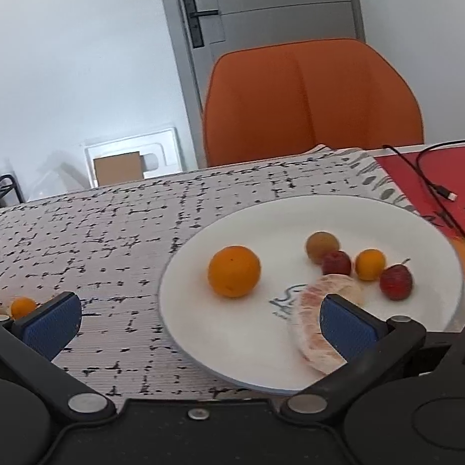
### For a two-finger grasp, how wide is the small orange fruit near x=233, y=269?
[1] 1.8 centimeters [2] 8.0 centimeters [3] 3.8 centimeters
3

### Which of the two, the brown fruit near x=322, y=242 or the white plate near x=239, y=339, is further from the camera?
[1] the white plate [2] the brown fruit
2

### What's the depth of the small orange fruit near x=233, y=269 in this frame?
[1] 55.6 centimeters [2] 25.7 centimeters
2

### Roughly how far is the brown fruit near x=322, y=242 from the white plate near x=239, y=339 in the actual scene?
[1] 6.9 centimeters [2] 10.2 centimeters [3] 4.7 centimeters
2

